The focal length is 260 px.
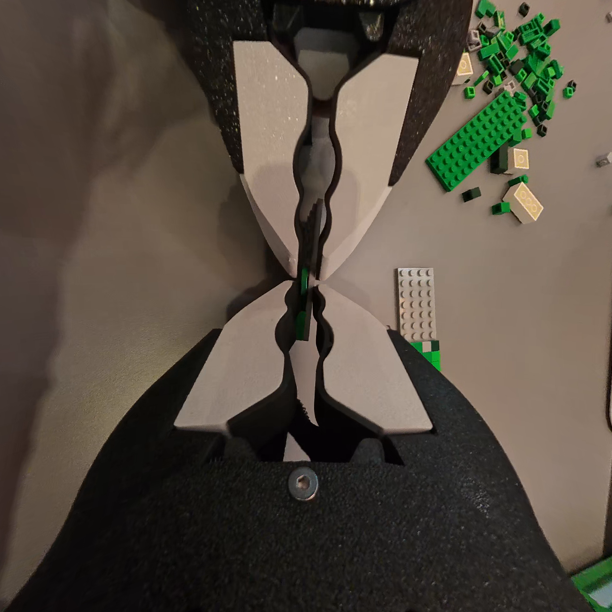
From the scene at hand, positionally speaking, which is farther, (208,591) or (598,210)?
(598,210)

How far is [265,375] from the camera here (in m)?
0.076

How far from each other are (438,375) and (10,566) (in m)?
0.225

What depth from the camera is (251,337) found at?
9.1 cm

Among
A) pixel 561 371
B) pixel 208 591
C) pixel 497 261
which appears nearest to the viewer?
pixel 208 591

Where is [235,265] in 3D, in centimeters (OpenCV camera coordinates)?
(-4.5, -2.6, 16.3)

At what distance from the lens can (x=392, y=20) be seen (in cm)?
8.9

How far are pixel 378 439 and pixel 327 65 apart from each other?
0.496 ft

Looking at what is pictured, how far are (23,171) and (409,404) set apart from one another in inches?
8.26

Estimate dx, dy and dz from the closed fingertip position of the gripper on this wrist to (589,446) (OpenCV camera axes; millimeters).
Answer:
(280, 149, 111)

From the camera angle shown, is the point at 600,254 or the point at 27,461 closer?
the point at 27,461

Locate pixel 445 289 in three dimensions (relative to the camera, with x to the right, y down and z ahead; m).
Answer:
(0.113, -0.013, 0.208)

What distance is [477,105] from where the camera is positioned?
0.721 feet

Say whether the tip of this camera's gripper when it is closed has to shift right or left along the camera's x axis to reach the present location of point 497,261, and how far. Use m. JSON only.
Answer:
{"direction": "right", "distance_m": 0.167}

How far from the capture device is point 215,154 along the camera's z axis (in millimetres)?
160

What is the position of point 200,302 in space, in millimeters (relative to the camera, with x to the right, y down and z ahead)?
(-64, -2, 157)

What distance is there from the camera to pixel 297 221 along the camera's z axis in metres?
0.125

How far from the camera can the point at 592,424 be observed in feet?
0.838

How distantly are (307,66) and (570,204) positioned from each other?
0.952 feet

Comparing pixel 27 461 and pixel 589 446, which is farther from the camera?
pixel 589 446

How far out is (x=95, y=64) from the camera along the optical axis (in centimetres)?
14.3

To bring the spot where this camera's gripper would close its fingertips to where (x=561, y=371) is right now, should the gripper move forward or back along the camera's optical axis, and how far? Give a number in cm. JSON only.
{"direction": "forward", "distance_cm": 10.1}

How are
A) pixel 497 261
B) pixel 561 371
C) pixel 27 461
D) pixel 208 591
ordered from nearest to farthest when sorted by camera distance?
pixel 208 591, pixel 27 461, pixel 497 261, pixel 561 371

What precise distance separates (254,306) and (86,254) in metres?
0.108

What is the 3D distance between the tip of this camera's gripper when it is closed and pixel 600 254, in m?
0.326

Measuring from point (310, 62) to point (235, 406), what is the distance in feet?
0.481

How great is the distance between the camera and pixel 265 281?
168 millimetres
